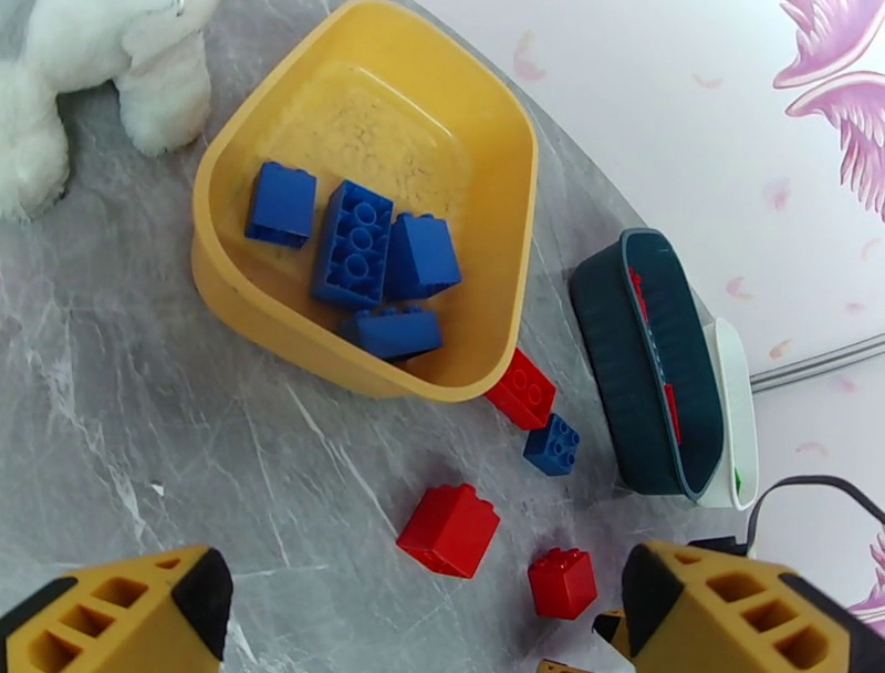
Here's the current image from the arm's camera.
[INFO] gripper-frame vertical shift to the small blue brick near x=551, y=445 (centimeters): 10.7 down
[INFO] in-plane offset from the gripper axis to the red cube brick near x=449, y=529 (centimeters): 0.8 right / 9.3 down
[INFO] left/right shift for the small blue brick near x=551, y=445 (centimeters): 7.9 right
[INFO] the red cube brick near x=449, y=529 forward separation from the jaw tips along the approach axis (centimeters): 9.2
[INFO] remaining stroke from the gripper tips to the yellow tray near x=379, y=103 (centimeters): 28.8
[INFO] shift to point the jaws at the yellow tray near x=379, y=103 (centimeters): 3.6 left / 10.1 up
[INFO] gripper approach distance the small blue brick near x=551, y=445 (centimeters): 17.2
